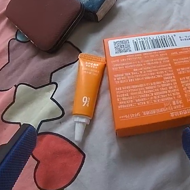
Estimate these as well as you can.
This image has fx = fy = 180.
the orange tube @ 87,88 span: 7.3 centimeters
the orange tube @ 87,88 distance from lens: 13.6 centimeters
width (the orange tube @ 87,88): 1.8 centimeters
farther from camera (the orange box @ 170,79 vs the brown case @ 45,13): The brown case
